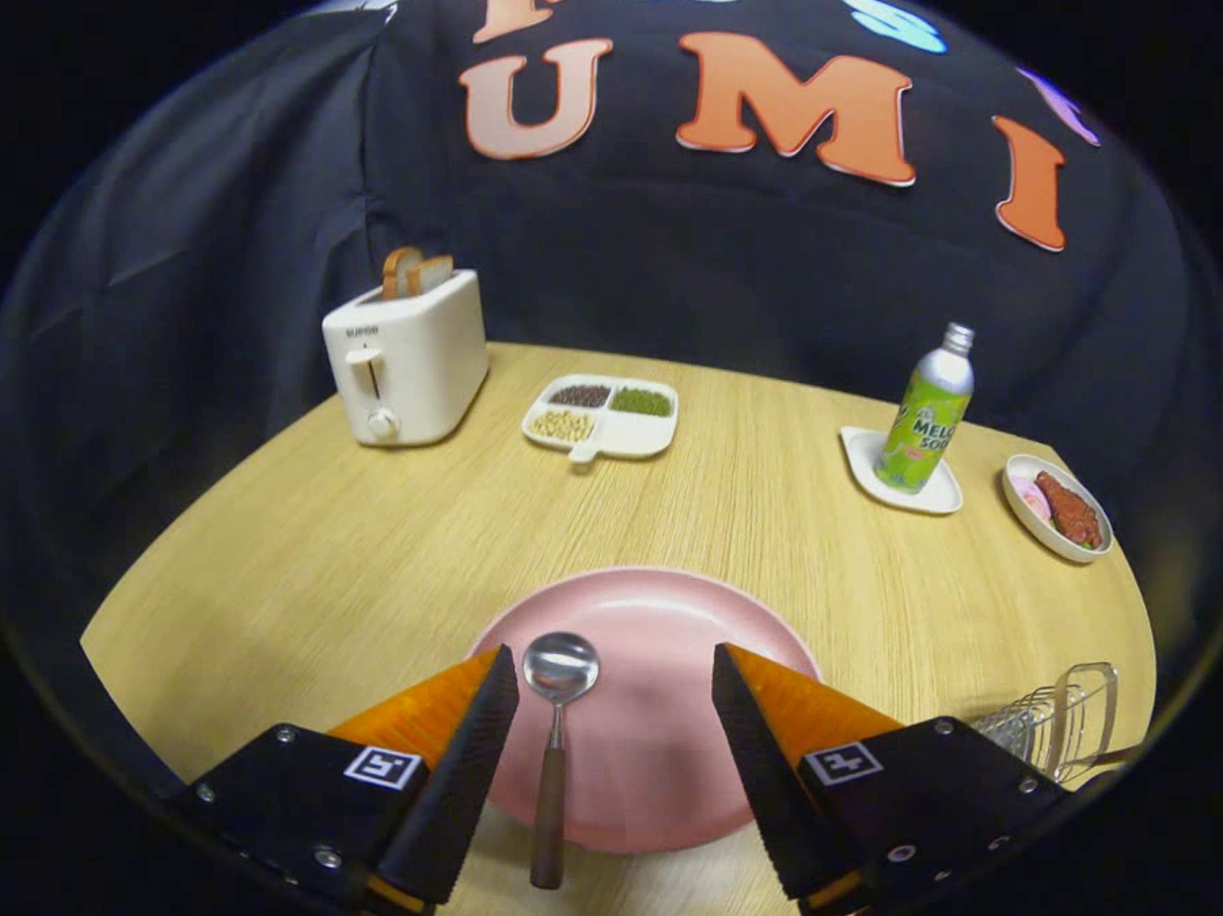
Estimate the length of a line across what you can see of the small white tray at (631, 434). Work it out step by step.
Actual span ~ 16.4 cm
Opposite edges: (527, 413), (675, 428)
Apparent span = sqrt((675 - 527)**2 + (428 - 413)**2) = 149 px
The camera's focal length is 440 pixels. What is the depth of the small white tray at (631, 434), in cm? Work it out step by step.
Depth = focal length * actual span / apparent span = 440 * 16.4 / 149 = 48.4 cm
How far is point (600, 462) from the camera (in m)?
0.432
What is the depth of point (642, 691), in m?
0.227
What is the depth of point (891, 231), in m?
0.450
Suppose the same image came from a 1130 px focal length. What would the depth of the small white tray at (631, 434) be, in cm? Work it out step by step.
Depth = focal length * actual span / apparent span = 1130 * 16.4 / 149 = 124.4 cm
